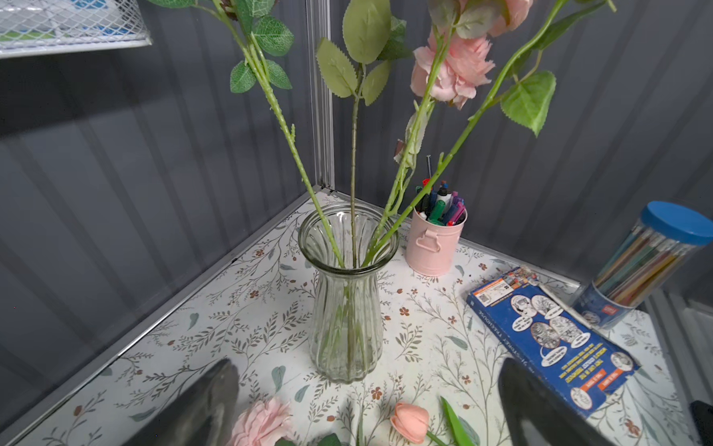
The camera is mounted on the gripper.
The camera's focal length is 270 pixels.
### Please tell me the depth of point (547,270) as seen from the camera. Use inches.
About 22.1 inches

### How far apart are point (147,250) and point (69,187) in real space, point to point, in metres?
About 0.126 metres

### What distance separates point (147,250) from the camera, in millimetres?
About 413 millimetres

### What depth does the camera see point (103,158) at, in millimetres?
About 331 millimetres

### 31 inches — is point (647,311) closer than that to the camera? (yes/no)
Yes

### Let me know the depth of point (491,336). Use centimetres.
About 41.7 centimetres

